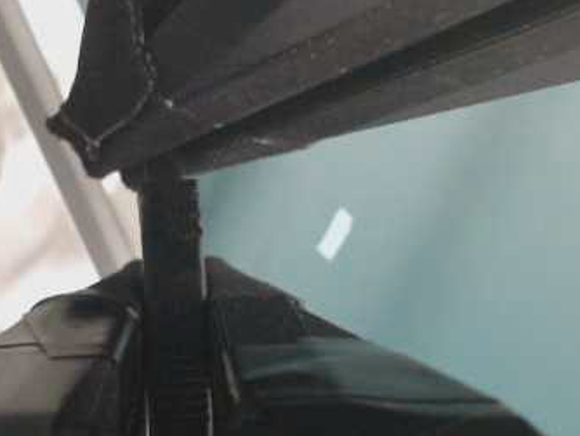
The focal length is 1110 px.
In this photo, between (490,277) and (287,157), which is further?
(490,277)

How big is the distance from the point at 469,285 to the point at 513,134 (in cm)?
4.2

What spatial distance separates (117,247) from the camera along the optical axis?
0.190m

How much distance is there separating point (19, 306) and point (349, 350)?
0.091 meters

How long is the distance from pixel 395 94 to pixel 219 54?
20 mm

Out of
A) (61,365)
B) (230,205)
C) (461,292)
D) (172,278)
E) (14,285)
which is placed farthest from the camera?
(461,292)

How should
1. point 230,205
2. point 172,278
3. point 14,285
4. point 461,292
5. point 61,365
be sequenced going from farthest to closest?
point 461,292 → point 230,205 → point 14,285 → point 172,278 → point 61,365

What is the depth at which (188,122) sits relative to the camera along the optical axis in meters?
0.109

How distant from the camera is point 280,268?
239 mm

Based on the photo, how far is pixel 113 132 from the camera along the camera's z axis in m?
0.136

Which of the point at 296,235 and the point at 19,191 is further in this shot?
the point at 296,235

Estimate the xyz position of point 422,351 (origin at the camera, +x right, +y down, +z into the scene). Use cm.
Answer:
(3.1, 3.1, 25.8)

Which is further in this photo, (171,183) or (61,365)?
(171,183)

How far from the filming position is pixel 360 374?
90 millimetres

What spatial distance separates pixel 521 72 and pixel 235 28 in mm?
29

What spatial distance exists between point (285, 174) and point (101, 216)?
63 mm

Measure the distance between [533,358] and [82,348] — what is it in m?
0.195

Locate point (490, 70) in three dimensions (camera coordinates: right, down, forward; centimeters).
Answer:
(1.8, -1.3, 10.3)

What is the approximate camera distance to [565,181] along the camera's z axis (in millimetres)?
293

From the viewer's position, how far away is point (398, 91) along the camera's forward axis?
105 millimetres

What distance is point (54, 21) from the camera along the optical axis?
188 mm

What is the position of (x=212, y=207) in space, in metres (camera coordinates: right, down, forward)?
(-0.016, -0.002, 0.230)

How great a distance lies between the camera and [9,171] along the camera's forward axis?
179 mm
